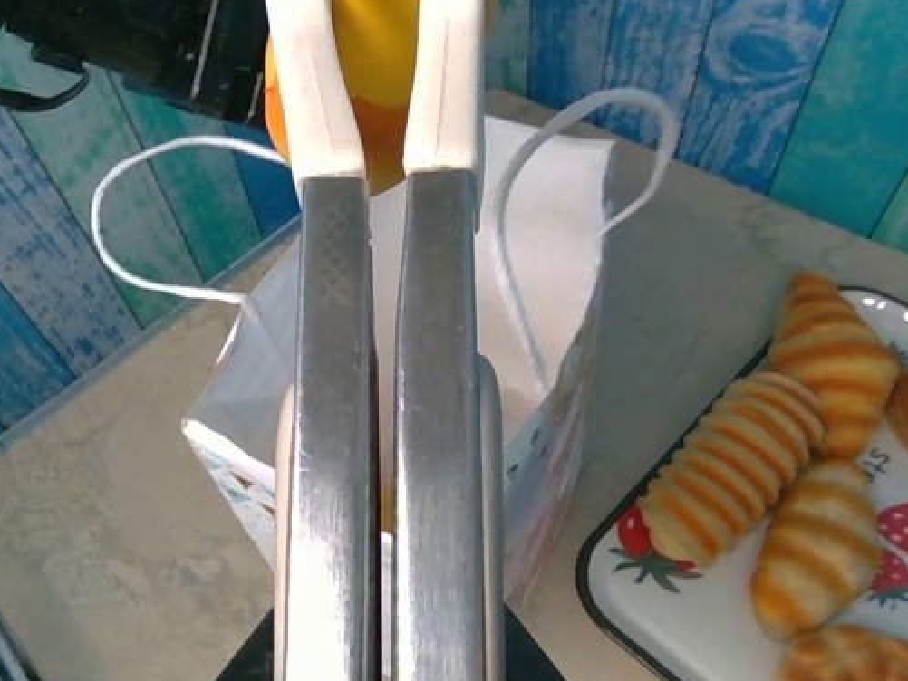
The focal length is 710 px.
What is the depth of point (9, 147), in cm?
53.7
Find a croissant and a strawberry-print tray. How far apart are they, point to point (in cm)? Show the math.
Croissant: at (823, 345), depth ≈ 48.1 cm
Strawberry-print tray: at (687, 620), depth ≈ 44.4 cm
Gap across the image ≈ 20.7 cm
Depth gap = 48.1 - 44.4 = 3.7 cm
Straight-line distance = √(gap across the image² + depth gap²) = √(20.7² + 3.7²) = 21.0 cm
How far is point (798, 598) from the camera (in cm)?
41.4
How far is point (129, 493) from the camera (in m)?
0.56
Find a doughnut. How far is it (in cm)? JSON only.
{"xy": [836, 665], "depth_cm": 38.8}
